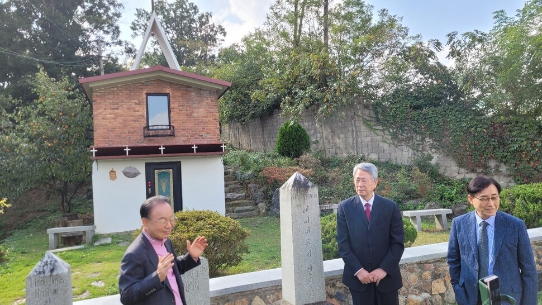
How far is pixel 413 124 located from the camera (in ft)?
43.4

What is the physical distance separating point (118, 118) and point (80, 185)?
181 inches

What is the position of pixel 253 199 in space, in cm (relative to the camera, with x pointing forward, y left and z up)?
(1218, 62, -170)

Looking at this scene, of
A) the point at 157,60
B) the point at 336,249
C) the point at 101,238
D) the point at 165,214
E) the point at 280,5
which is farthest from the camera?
the point at 157,60

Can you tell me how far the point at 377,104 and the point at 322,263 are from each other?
38.3 ft

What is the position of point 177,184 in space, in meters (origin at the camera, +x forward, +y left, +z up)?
(11.08, 3.11, -1.05)

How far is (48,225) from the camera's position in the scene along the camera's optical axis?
1208 cm

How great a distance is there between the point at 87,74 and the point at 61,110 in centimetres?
1171

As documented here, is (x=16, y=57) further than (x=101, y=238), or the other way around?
(x=16, y=57)

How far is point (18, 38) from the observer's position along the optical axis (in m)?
19.7

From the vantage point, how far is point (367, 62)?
547 inches

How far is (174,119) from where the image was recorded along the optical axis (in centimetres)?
1104

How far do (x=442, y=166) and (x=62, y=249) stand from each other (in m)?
12.6

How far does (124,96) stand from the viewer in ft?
34.7

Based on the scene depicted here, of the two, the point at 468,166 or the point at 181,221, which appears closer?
the point at 181,221

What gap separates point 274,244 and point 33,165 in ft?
27.9

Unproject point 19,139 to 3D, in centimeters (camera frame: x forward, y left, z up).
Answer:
(1055, 795, 42)

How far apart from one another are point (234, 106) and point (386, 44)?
967 centimetres

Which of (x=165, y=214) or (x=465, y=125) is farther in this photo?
(x=465, y=125)

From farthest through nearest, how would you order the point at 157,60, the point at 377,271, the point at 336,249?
the point at 157,60, the point at 336,249, the point at 377,271

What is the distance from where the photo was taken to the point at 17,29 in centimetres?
1950

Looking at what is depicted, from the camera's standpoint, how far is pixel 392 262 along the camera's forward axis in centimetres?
303

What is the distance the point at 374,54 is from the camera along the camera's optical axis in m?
13.8
